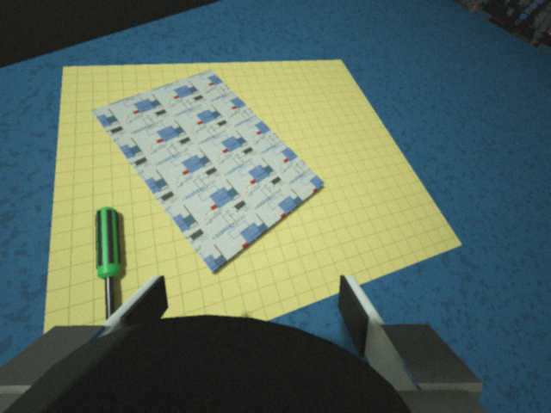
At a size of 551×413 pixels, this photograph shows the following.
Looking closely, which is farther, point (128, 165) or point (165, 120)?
point (165, 120)

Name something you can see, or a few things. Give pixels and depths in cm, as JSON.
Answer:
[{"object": "screwdriver", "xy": [108, 253], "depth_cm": 18.1}, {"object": "book", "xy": [209, 163], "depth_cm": 24.4}]

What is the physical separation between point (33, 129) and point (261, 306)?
31.8 centimetres

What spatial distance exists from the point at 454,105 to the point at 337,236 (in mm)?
389

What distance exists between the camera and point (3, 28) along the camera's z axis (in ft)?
1.275

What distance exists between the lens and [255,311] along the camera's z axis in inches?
7.74

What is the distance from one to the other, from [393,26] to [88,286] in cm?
74.0

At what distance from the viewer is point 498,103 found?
43.2 centimetres

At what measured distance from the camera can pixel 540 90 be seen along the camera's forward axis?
48.9cm

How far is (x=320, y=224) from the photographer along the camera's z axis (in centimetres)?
24.6

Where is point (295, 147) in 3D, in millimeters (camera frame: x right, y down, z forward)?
(28, -82, 289)

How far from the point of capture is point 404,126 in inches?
13.74

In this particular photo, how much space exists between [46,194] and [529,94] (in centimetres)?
88.3

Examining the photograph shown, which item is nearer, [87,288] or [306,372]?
[306,372]

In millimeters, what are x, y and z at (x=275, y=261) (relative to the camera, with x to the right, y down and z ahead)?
(0, 57, 219)

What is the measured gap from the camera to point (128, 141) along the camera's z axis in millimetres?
238

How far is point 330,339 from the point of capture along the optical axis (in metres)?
0.198

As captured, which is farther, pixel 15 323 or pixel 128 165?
pixel 128 165
